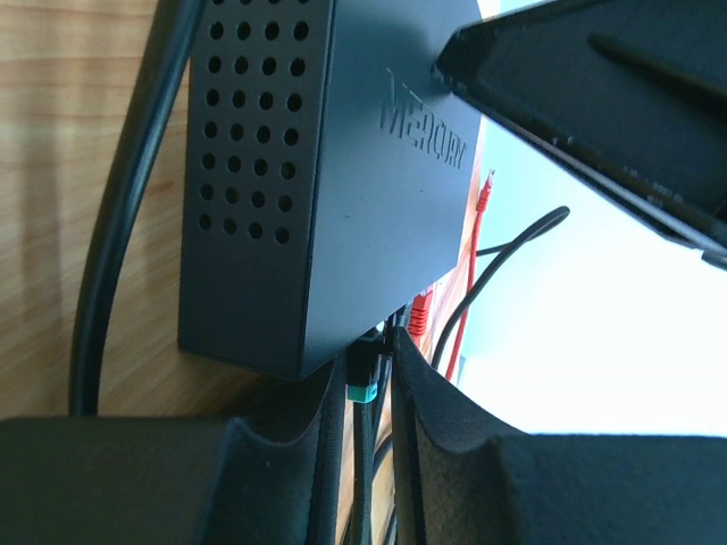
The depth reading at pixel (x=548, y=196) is 0.48 metres.
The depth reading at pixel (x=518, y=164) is 0.47 metres.
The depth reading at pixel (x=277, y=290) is 0.07 metres.
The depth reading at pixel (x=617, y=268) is 0.50 metres.
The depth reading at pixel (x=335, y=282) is 0.08 metres.
